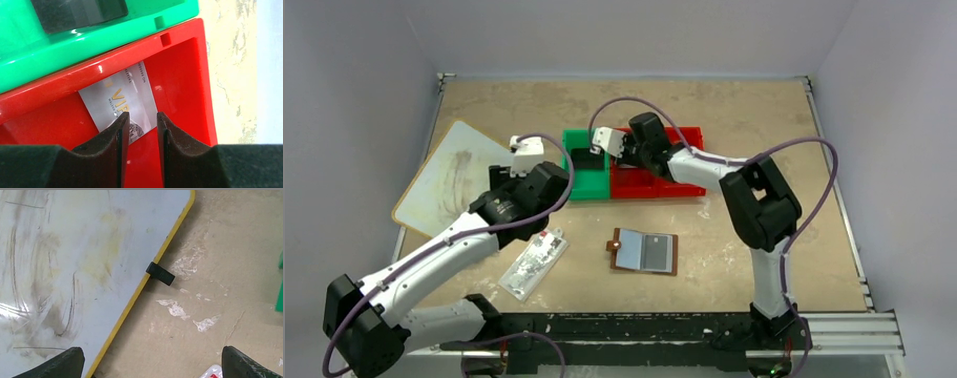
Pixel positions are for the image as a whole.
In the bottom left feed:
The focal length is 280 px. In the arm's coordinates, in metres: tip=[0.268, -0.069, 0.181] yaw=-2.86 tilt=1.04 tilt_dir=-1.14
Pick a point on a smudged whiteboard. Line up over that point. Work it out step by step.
Smudged whiteboard: at (42, 240)
Going straight down, the gripper lands at: (194, 356)
Gap right in the image ≈ -0.134 m
Gap up in the image ≈ 0.112 m
Image right, in the arm's axes = (cos(yaw), sin(yaw)) = (cos(-2.86), sin(-2.86)) = (-0.961, -0.278)
Image up, in the arm's axes = (-sin(yaw), cos(yaw)) = (0.278, -0.961)
Move = gap right × image right + gap up × image up = -0.134 × (-0.961, -0.278) + 0.112 × (0.278, -0.961) = (0.160, -0.070) m
Goal = tip + move = (0.268, -0.069) + (0.160, -0.070) = (0.428, -0.139) m
Distance to move = √(0.160² + (-0.070)²) = 0.175 m
Lined up already (within 0.02 m)? 0.175 ≥ 0.02, so no
